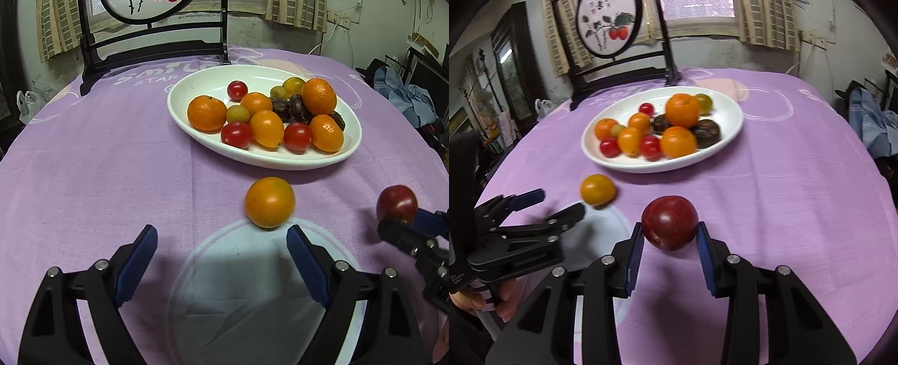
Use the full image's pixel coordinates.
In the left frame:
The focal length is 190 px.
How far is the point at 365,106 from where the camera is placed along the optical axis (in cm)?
28.3

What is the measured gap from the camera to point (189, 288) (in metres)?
0.11

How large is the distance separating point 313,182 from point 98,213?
8.10 inches

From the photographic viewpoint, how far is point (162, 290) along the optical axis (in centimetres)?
11.2

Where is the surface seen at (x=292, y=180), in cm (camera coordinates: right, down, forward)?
(6.6, -0.2, 17.5)

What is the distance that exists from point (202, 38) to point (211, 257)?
3.492ft

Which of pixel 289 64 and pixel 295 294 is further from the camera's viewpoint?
pixel 289 64

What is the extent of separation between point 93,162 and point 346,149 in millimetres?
278

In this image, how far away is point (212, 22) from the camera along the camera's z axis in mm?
309

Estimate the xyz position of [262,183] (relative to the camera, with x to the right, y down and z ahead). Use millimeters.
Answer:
(27, 1, 135)

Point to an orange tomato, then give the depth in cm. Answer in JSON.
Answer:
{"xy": [270, 202], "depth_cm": 12.5}

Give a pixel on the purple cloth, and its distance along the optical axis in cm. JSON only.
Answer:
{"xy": [239, 288], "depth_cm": 11.6}

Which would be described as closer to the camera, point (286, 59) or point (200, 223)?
point (200, 223)

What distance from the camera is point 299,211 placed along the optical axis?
0.506ft

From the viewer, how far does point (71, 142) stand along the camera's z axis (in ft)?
0.66

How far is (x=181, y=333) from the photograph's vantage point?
9.3 cm

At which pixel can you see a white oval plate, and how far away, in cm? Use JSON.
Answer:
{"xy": [190, 84], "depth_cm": 25.5}

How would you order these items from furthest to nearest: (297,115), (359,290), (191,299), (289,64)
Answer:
(289,64)
(297,115)
(191,299)
(359,290)

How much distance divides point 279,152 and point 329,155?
0.190ft

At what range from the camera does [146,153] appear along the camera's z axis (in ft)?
0.62
